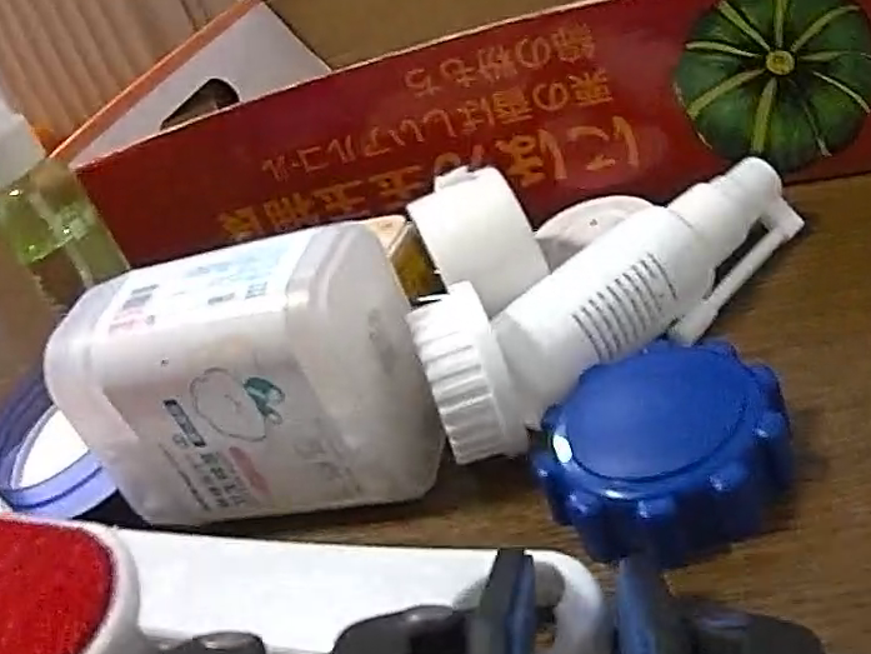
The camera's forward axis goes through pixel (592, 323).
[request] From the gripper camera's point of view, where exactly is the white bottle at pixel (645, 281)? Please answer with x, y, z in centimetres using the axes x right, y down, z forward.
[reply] (1.6, -1.7, 21.3)
